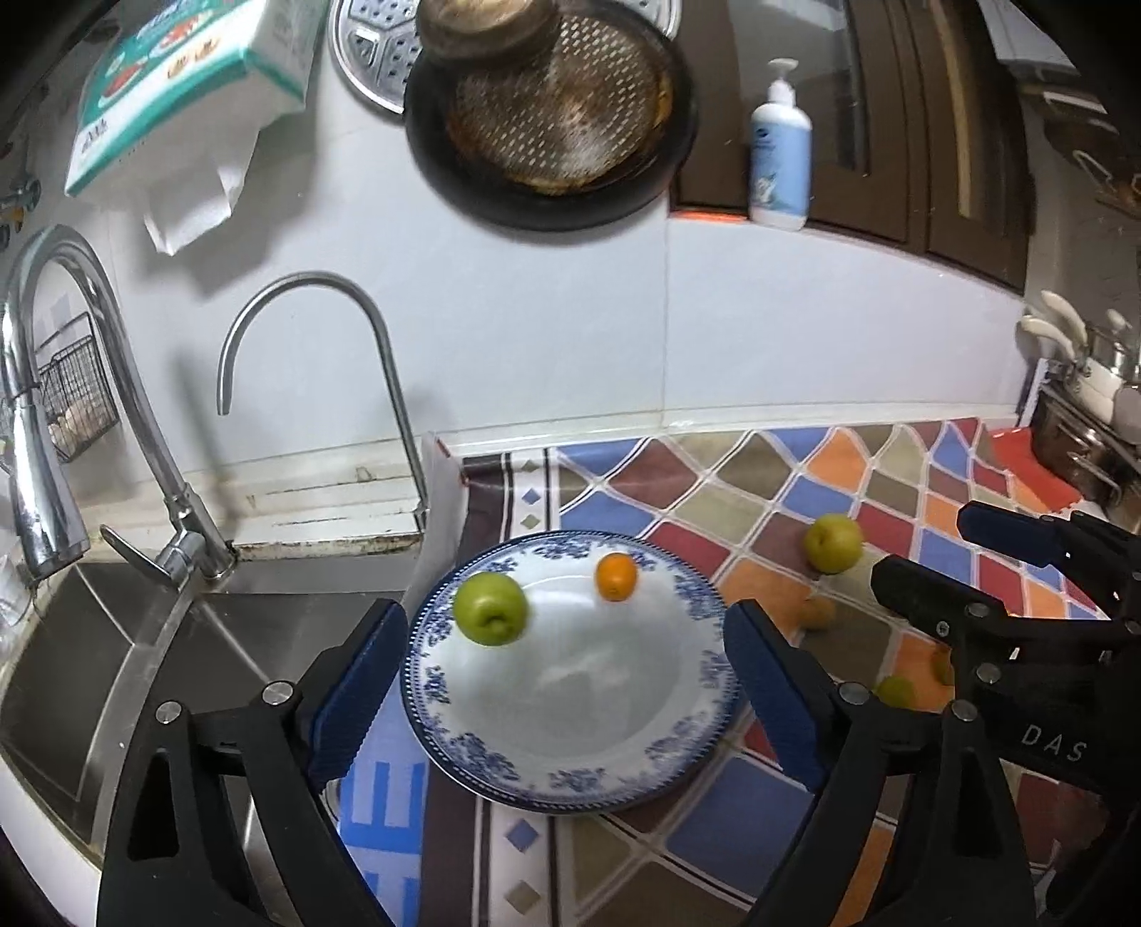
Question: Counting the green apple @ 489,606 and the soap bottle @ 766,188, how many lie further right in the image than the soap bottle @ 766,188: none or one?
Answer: none

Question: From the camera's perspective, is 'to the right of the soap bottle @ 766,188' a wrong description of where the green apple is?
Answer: yes

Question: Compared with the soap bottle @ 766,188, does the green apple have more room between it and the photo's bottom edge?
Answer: no

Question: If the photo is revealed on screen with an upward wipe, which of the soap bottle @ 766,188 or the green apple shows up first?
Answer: the green apple

